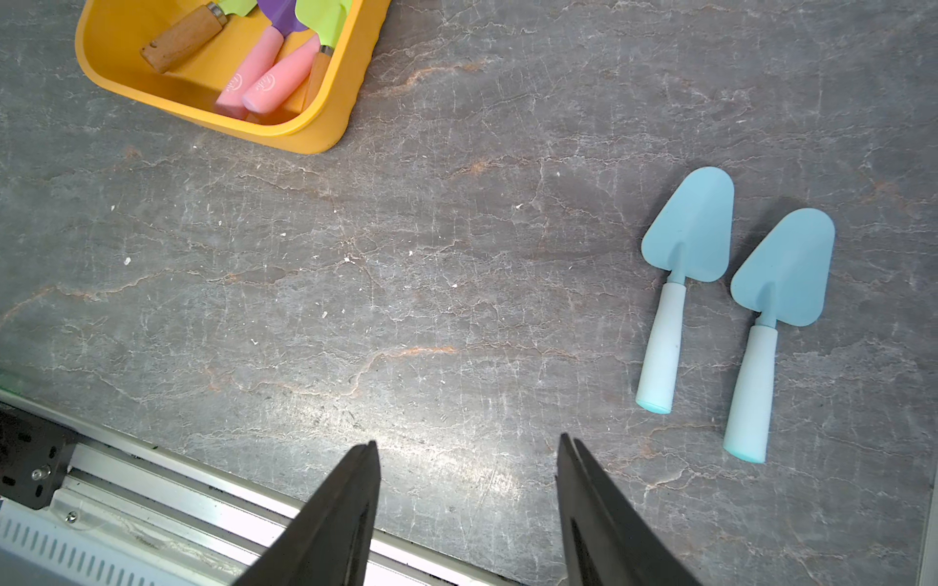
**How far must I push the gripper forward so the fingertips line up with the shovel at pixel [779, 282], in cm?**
19.3 centimetres

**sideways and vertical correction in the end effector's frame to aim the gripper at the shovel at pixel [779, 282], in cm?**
27.2 centimetres right / 3.6 centimetres down

